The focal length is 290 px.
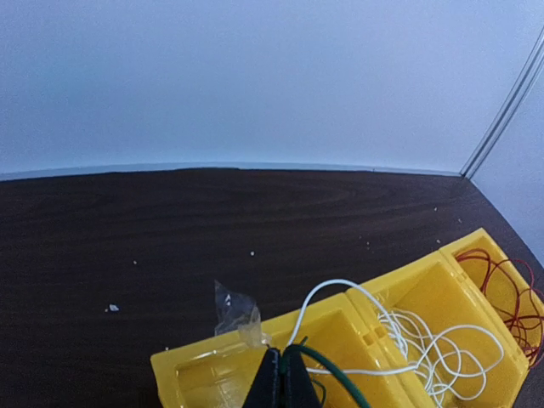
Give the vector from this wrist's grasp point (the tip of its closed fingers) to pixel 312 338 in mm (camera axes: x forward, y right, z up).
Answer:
(77, 20, -27)

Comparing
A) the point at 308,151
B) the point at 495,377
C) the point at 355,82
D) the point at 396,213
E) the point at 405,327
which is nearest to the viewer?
the point at 495,377

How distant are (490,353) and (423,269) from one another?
99mm

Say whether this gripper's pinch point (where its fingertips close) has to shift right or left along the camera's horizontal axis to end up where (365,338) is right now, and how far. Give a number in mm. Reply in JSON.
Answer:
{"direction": "right", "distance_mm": 49}

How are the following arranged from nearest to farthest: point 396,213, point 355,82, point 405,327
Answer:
point 405,327, point 355,82, point 396,213

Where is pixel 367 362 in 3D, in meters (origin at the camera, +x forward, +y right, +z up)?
(0.144, 0.051, -0.086)

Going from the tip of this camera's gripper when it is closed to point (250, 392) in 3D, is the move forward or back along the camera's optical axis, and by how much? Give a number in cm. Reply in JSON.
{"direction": "back", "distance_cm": 2.7}

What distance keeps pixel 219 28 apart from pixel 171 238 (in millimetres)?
226

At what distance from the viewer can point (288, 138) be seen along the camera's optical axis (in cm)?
40.5

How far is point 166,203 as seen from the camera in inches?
11.49

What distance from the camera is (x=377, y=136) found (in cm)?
46.3

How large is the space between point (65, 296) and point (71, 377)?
70 millimetres

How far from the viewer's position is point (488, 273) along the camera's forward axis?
252mm

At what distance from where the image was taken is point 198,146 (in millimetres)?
361

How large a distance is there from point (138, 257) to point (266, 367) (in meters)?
0.199

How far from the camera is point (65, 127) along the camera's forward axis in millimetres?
266

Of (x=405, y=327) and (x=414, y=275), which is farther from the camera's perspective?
(x=405, y=327)

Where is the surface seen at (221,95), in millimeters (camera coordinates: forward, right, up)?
(321, -70, 141)

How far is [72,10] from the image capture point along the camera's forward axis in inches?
7.22

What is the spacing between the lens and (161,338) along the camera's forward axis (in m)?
0.191

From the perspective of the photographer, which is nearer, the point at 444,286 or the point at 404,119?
the point at 444,286

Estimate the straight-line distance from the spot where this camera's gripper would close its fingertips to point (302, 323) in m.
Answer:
0.058

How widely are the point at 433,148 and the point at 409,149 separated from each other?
79 millimetres

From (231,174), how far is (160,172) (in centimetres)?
8.9

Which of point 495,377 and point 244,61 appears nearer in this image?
point 495,377

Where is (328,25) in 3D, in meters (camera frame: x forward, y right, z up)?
(0.295, 0.060, 0.228)

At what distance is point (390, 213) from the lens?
0.393m
